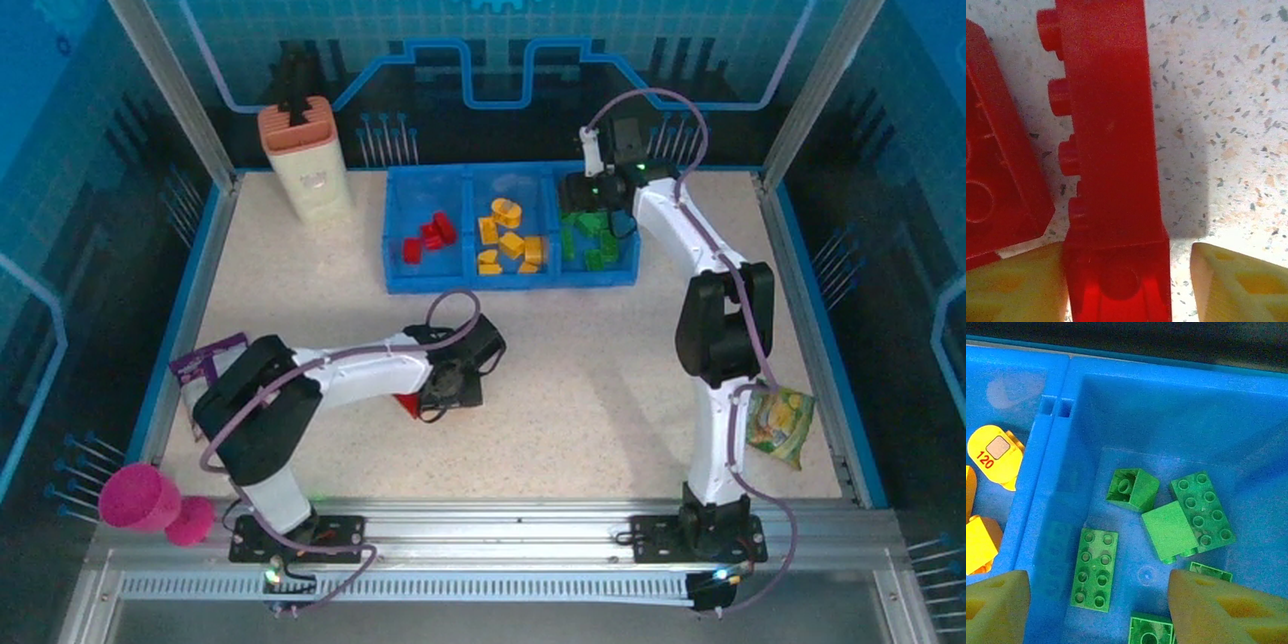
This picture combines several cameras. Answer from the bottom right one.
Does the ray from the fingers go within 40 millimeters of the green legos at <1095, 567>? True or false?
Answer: false
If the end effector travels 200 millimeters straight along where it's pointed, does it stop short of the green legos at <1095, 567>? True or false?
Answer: false
